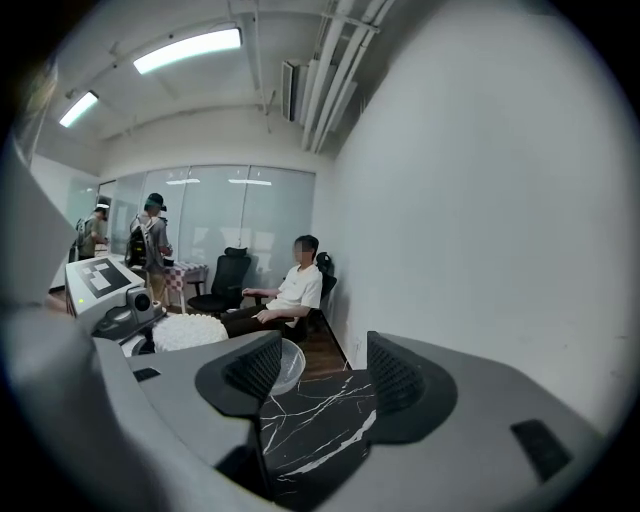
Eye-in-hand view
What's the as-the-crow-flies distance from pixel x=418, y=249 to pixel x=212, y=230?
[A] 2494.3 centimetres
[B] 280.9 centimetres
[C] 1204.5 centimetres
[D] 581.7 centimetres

B

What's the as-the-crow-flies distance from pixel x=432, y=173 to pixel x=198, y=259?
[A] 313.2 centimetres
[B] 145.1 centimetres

A

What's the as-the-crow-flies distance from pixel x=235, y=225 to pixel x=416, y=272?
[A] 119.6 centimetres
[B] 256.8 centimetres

B

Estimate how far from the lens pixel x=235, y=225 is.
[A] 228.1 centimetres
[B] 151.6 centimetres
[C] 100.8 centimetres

A

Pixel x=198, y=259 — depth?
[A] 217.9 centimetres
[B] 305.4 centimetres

A

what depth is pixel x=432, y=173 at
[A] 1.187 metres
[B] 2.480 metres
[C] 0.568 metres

C

